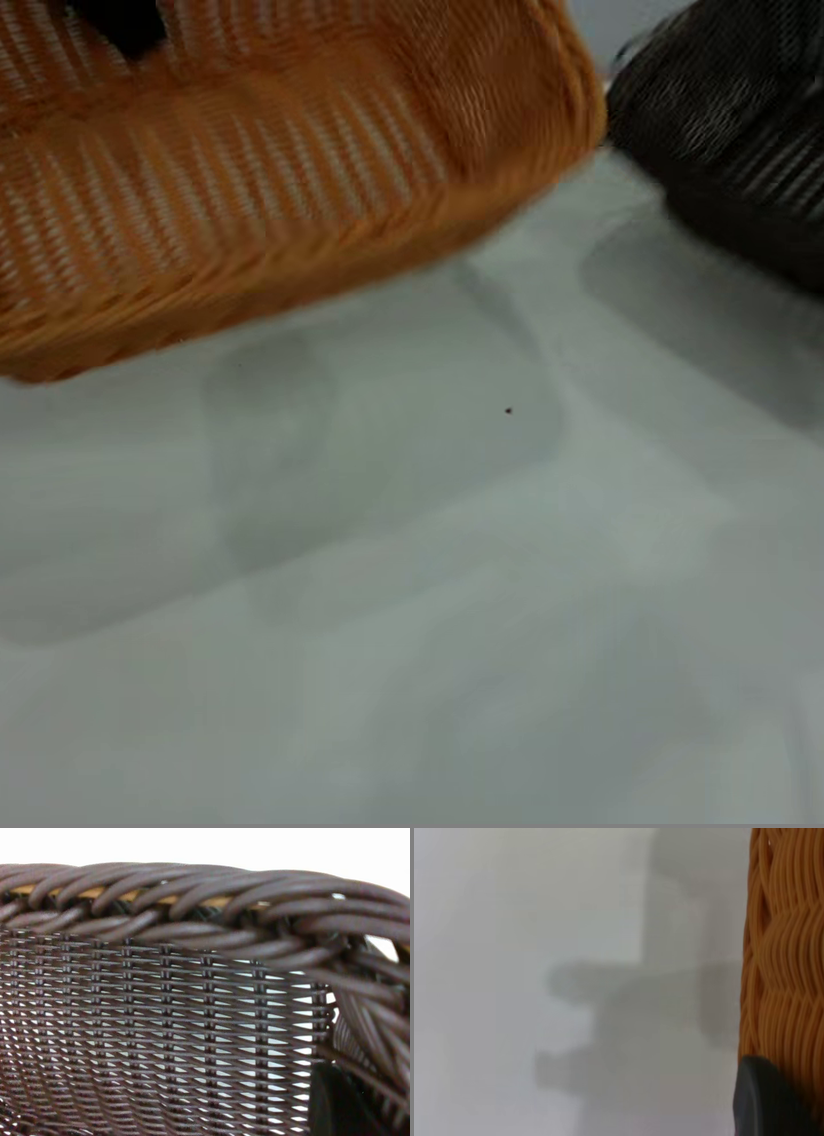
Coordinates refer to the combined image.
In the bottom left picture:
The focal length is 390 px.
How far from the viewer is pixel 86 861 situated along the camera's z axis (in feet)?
1.060

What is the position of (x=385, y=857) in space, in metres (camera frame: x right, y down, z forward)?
(0.113, -0.078, 0.241)

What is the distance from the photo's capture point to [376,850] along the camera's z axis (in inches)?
9.56

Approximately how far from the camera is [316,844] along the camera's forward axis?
25.6 cm

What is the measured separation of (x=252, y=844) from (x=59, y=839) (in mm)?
169

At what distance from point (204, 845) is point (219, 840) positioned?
0.45 inches

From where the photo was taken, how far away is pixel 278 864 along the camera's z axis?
26.5 cm

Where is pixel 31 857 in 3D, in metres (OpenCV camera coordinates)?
(-0.150, -0.112, 0.345)

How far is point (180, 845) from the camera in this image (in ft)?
0.955

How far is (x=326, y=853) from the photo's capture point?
254mm

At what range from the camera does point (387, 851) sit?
0.790 feet

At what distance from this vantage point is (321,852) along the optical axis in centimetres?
25.5
